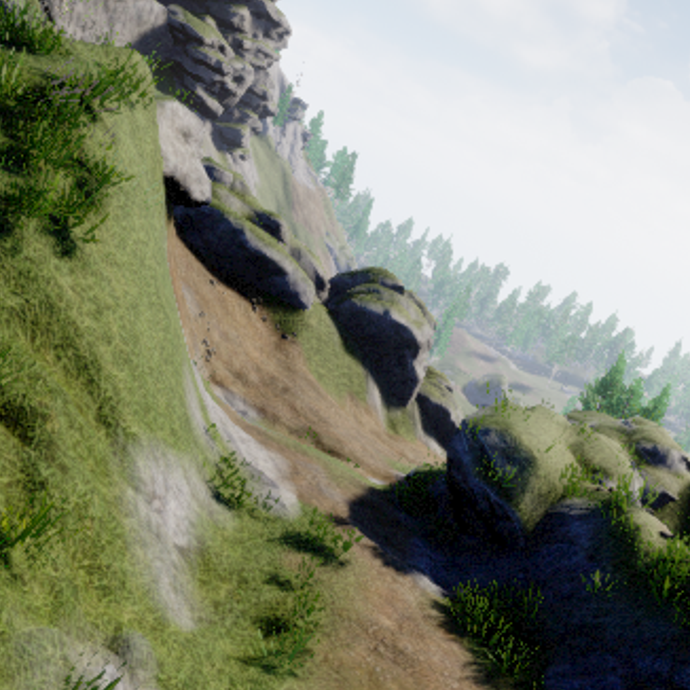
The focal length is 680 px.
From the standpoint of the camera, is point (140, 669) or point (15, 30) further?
point (15, 30)

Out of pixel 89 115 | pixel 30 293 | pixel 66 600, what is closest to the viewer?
pixel 66 600

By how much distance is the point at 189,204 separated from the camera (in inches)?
792

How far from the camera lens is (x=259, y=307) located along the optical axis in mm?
28080

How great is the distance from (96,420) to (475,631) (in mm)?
7388

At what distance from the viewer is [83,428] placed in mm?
8246

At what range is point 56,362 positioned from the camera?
8570mm

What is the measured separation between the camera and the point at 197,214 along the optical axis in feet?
89.9

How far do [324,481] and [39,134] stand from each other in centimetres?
994

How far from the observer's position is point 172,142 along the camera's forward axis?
727 inches

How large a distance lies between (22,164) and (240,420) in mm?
10056

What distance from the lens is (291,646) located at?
9.44 meters

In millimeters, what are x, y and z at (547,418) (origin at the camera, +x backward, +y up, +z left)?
(-19429, -2187, -5954)

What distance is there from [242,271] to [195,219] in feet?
8.86

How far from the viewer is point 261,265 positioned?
28.0 meters

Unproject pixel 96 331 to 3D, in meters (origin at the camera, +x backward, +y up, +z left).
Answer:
(-9.25, 0.15, 3.29)

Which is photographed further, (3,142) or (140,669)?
(3,142)

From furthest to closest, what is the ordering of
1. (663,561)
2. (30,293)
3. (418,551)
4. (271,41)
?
(271,41) > (418,551) > (663,561) > (30,293)

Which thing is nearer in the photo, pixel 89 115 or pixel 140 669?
pixel 140 669

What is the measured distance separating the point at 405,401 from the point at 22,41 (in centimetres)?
2494

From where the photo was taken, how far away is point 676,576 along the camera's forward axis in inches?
457

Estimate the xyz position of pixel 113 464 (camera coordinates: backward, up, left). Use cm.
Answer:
(-880, -157, 295)

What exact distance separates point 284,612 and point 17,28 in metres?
10.7
